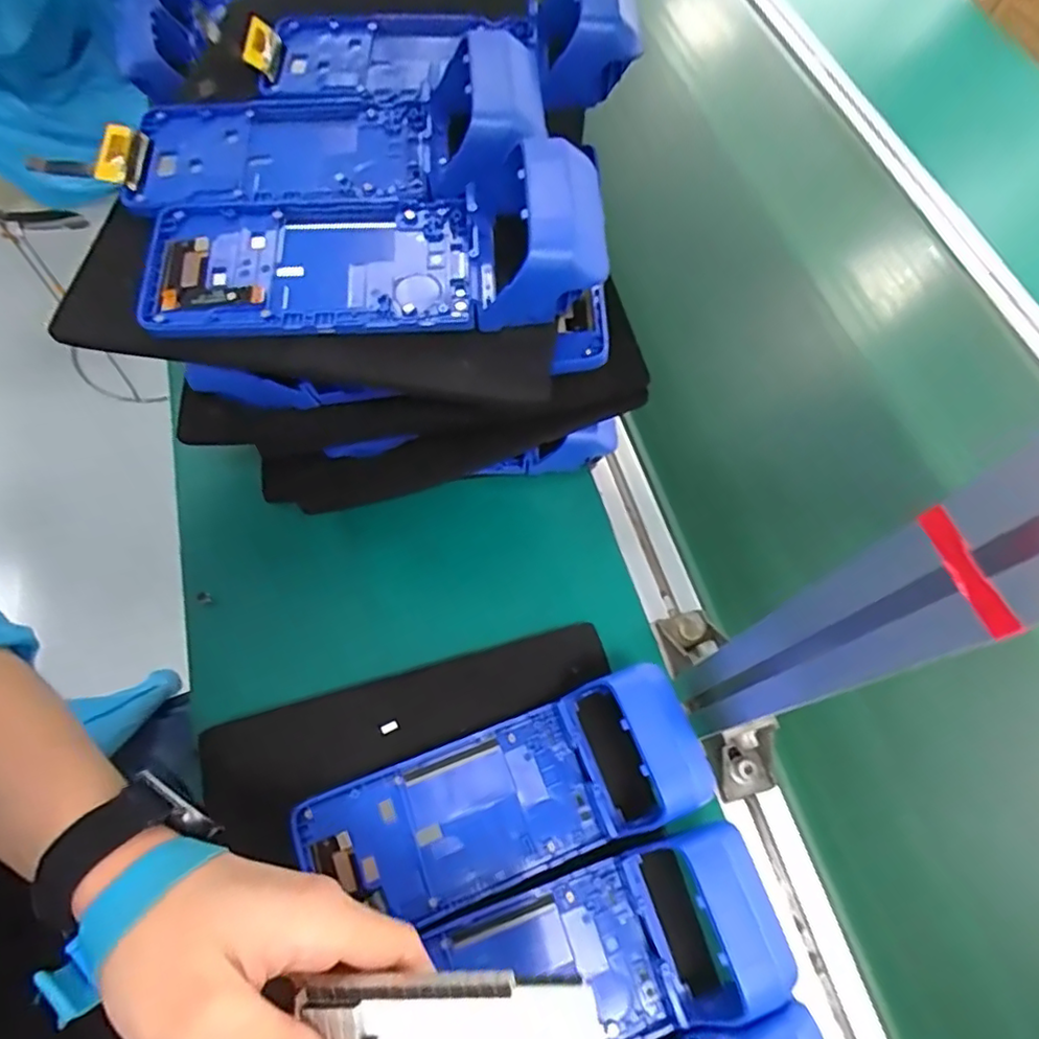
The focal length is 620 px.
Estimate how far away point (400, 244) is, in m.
0.273
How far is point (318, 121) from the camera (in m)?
0.317
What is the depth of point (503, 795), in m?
0.325
